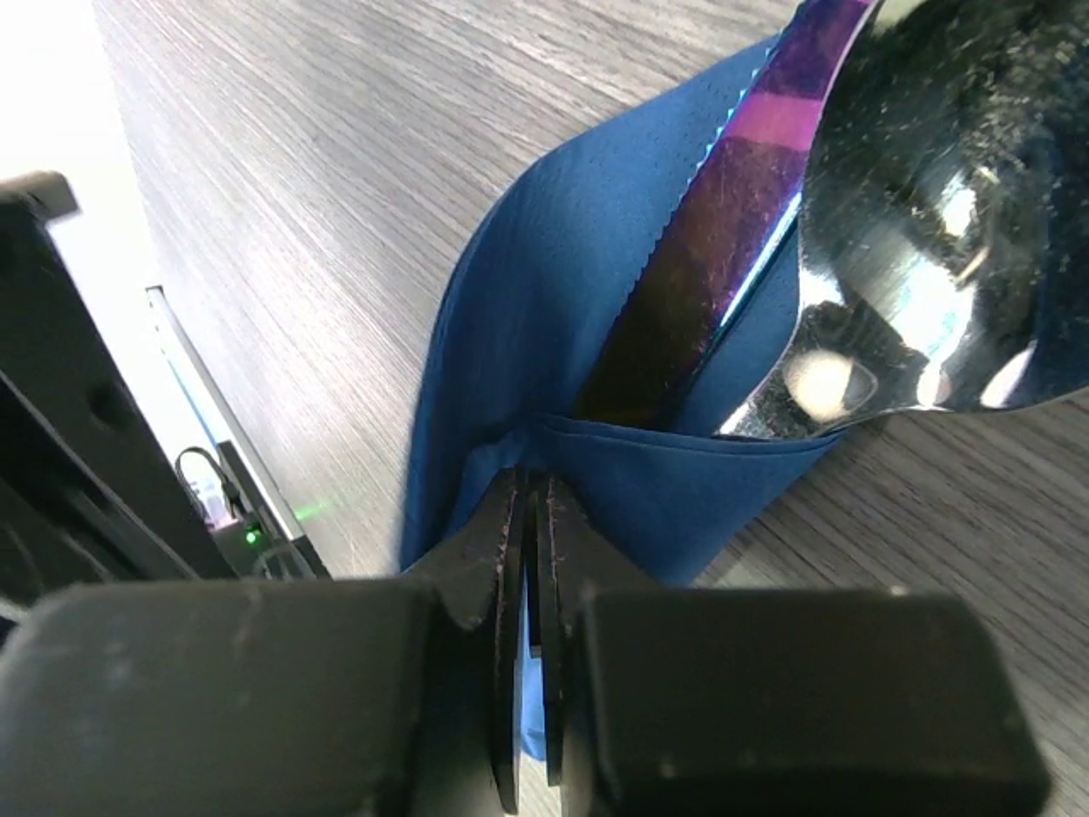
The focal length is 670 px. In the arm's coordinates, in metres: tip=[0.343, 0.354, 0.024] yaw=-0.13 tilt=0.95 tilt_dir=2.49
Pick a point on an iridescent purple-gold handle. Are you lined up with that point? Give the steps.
Iridescent purple-gold handle: at (735, 213)
Where the gripper would land if it went straight down: (579, 468)
Offset right in the picture: about 0.040 m
Offset up in the picture: about 0.065 m
Picture right, in the arm's axes = (cos(yaw), sin(yaw)) = (cos(-0.13), sin(-0.13)) = (0.992, -0.130)
Picture up, in the arm's axes = (-sin(yaw), cos(yaw)) = (0.130, 0.992)
Move = offset right * picture right + offset up * picture up = 0.040 * (0.992, -0.130) + 0.065 * (0.130, 0.992) = (0.048, 0.059) m
New position = tip + move = (0.343, 0.354) + (0.048, 0.059) = (0.391, 0.413) m
Distance to move = sqrt(0.048^2 + 0.059^2) = 0.076 m
Lined up (within 0.02 m)? 0.076 >= 0.02, so no
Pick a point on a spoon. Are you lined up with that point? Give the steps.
Spoon: at (943, 222)
Where the gripper would land if it went straight down: (579, 468)
Offset right in the picture: about 0.070 m
Offset up in the picture: about 0.069 m
Picture right, in the arm's axes = (cos(yaw), sin(yaw)) = (cos(-0.13), sin(-0.13)) = (0.992, -0.130)
Picture up, in the arm's axes = (-sin(yaw), cos(yaw)) = (0.130, 0.992)
Move = offset right * picture right + offset up * picture up = 0.070 * (0.992, -0.130) + 0.069 * (0.130, 0.992) = (0.078, 0.059) m
New position = tip + move = (0.343, 0.354) + (0.078, 0.059) = (0.421, 0.413) m
Distance to move = sqrt(0.078^2 + 0.059^2) = 0.098 m
Lined up (within 0.02 m)? 0.098 >= 0.02, so no
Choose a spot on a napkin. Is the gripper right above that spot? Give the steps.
Napkin: at (541, 279)
Where the gripper would land if it went straight down: (579, 468)
Offset right in the picture: about 0.004 m
Offset up in the picture: about 0.048 m
Picture right, in the arm's axes = (cos(yaw), sin(yaw)) = (cos(-0.13), sin(-0.13)) = (0.992, -0.130)
Picture up, in the arm's axes = (-sin(yaw), cos(yaw)) = (0.130, 0.992)
Move = offset right * picture right + offset up * picture up = 0.004 * (0.992, -0.130) + 0.048 * (0.130, 0.992) = (0.010, 0.047) m
New position = tip + move = (0.343, 0.354) + (0.010, 0.047) = (0.353, 0.401) m
Distance to move = sqrt(0.010^2 + 0.047^2) = 0.048 m
Lined up (within 0.02 m)? 0.048 >= 0.02, so no
